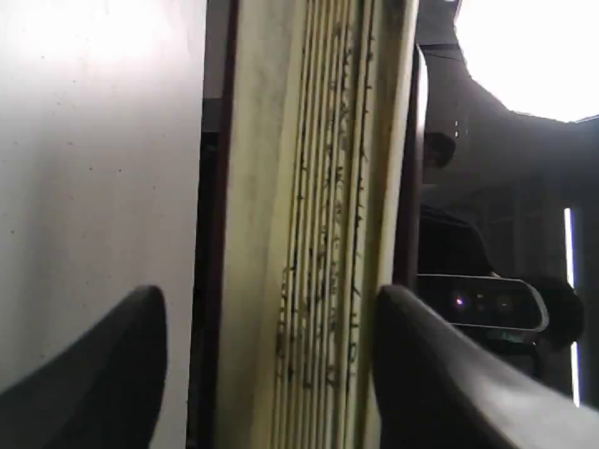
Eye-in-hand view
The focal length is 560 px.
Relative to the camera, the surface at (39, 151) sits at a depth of 0.21 meters.
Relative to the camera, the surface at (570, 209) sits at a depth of 4.51 meters.
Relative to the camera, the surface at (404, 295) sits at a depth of 0.11 meters.
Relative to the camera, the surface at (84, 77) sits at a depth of 0.25 meters.
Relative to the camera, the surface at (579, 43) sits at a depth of 2.72 meters.
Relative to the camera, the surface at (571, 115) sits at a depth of 2.88 meters.
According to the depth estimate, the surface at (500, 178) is 4.52 meters from the camera.
